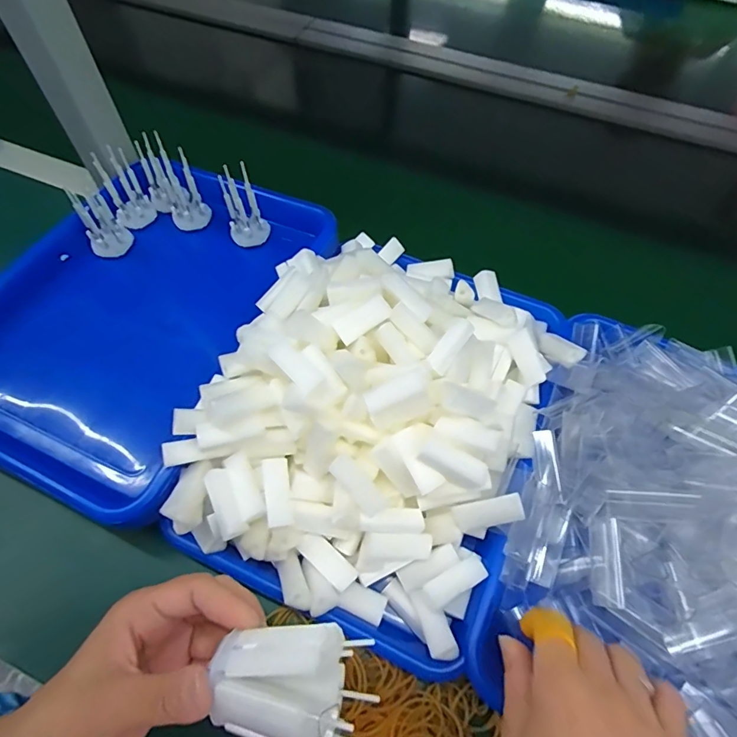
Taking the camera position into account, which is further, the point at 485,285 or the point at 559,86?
the point at 559,86

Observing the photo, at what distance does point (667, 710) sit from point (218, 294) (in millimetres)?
496

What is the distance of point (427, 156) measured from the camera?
1.495m

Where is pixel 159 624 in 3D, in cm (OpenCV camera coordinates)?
(-11.3, 13.8, 25.1)

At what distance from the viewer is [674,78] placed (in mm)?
1352

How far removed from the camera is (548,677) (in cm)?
23.7

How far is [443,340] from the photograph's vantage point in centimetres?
35.9

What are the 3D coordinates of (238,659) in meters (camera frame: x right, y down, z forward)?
(-0.060, 0.136, 0.217)

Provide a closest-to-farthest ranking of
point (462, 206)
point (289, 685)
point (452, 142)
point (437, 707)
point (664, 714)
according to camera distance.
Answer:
point (289, 685), point (664, 714), point (437, 707), point (462, 206), point (452, 142)

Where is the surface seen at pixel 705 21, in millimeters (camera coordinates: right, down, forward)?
(843, -867, 1165)

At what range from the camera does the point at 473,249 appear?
656 mm

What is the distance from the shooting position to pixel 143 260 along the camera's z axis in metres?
0.488

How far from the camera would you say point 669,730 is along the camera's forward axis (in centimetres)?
22.6

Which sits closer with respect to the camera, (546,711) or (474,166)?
(546,711)

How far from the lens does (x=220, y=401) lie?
12.36 inches

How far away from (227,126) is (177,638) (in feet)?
3.061

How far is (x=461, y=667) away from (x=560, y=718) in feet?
0.297

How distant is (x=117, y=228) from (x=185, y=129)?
52.9cm

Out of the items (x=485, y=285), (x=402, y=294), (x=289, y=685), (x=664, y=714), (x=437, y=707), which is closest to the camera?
(x=289, y=685)

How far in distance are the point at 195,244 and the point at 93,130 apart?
18.7cm

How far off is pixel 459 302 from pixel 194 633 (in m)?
0.322

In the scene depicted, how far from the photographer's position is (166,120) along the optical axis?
0.872 meters
